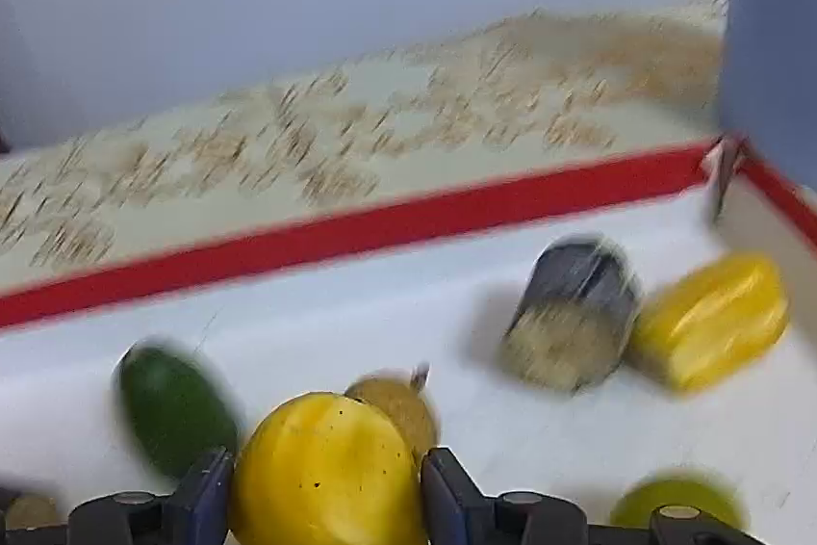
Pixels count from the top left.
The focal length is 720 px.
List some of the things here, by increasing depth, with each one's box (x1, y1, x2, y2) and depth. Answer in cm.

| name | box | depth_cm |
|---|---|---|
| green lime | [608, 471, 748, 530] | 14.2 |
| green avocado | [115, 343, 241, 481] | 18.3 |
| yellow pepper | [630, 251, 789, 393] | 18.7 |

